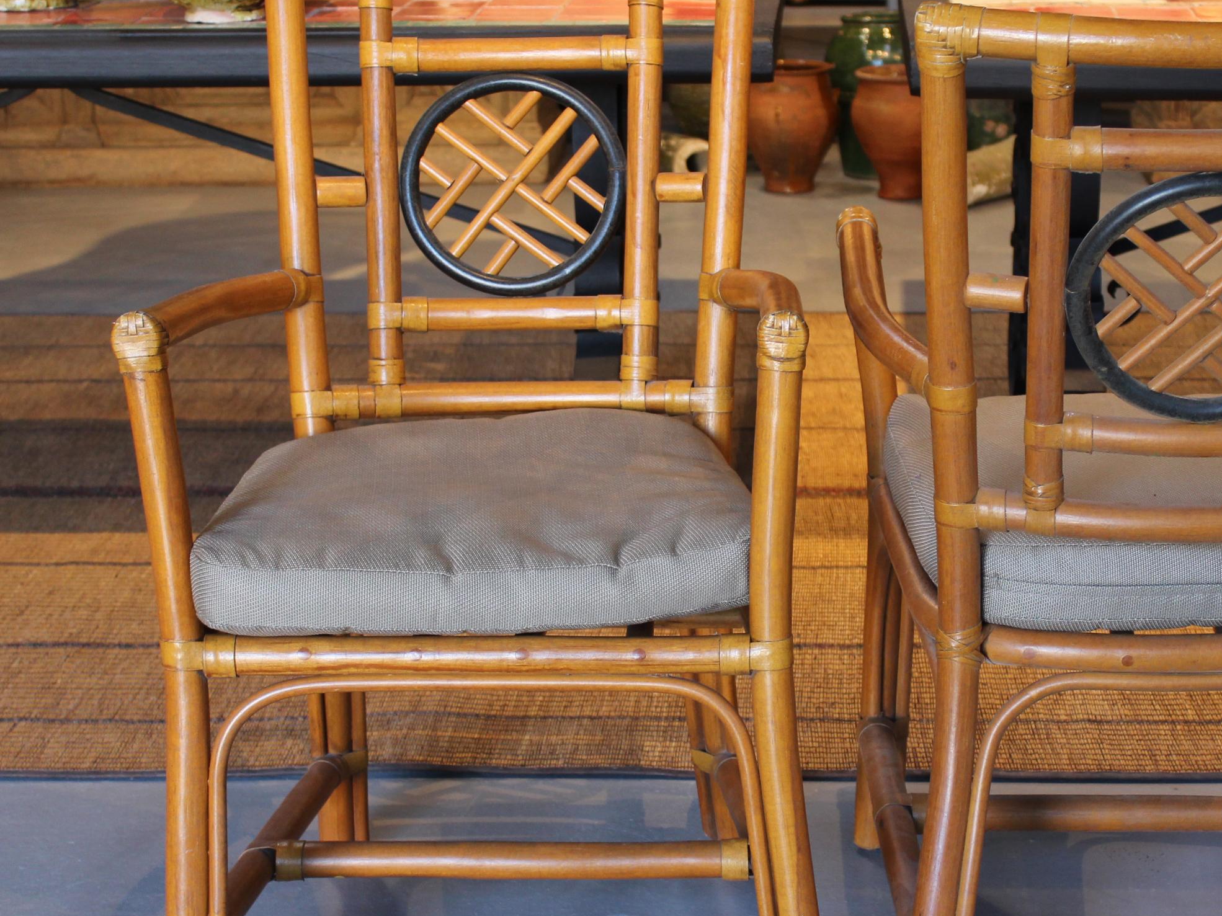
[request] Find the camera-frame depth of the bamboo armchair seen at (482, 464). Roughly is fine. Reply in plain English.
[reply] The bamboo armchair seen at (482, 464) lies at roughly 235 cm from the camera.
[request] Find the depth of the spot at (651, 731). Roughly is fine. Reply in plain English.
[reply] The spot at (651, 731) lies at roughly 278 cm from the camera.
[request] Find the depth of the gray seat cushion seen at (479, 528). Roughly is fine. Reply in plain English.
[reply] The gray seat cushion seen at (479, 528) lies at roughly 223 cm from the camera.
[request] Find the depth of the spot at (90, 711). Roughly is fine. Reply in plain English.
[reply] The spot at (90, 711) lies at roughly 281 cm from the camera.
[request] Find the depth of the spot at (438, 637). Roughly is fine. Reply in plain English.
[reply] The spot at (438, 637) lies at roughly 221 cm from the camera.
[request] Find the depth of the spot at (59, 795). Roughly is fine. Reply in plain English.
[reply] The spot at (59, 795) lies at roughly 266 cm from the camera.
